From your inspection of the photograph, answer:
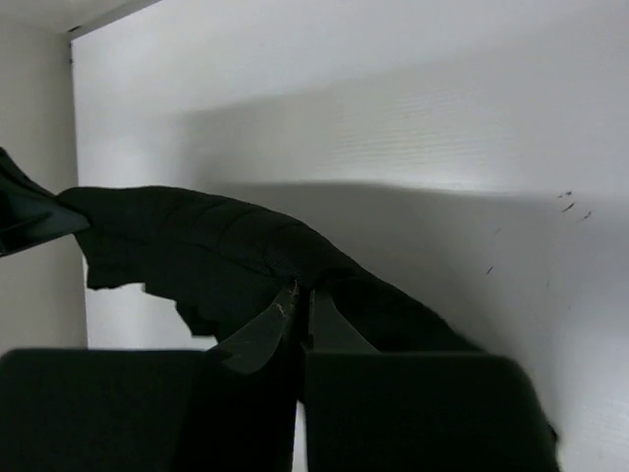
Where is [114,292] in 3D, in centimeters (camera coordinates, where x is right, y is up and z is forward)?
(-39.2, -11.1, 71.8)

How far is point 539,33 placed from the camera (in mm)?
316

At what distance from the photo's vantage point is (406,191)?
15.35 inches

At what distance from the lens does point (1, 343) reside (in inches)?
28.03

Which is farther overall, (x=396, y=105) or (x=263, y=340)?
(x=396, y=105)

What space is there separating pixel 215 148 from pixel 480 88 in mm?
349

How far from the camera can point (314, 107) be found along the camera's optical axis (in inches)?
17.41

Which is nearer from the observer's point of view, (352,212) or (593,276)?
(593,276)

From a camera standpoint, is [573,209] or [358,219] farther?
[358,219]

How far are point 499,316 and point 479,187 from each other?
119mm

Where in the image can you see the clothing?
(197, 251)

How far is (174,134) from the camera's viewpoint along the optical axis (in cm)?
58.6

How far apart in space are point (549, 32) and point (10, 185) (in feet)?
1.63

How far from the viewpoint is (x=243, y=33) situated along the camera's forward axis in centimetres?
49.4

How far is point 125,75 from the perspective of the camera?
2.128 ft

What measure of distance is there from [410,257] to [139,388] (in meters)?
0.38

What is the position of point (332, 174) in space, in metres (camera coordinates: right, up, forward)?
(0.011, 0.066, 0.436)

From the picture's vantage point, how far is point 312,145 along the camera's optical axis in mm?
448
